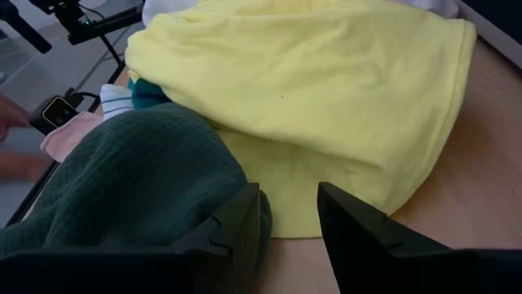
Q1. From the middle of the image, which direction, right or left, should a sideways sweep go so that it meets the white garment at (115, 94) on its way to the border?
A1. left

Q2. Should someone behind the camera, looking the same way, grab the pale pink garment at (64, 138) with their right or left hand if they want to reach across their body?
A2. right

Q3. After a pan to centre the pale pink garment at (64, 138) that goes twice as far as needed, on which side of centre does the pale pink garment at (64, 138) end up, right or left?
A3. right

